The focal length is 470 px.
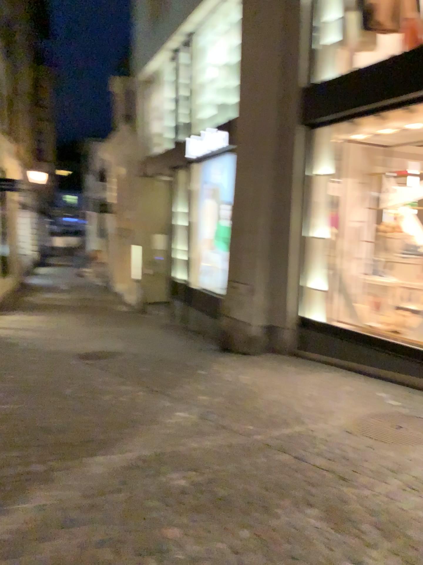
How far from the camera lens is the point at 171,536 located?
86.1 inches

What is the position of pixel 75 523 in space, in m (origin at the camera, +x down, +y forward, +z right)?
(1.20, 2.29, -0.66)

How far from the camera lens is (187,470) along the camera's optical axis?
290 centimetres

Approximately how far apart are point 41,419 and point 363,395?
9.37 ft

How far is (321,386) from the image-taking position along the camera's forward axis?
467 cm

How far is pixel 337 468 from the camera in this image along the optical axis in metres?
2.94

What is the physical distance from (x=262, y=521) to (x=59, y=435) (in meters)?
1.81

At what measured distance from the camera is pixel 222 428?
3.65 meters

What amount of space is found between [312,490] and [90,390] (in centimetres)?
271

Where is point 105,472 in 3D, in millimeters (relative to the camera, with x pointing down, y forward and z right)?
(1194, 2865, -640)

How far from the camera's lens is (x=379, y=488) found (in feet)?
8.92

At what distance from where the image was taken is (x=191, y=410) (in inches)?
161

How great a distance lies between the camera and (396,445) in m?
3.30

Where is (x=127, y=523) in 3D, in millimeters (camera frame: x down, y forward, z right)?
(1206, 2299, -406)

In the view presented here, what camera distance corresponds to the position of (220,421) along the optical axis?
12.5ft
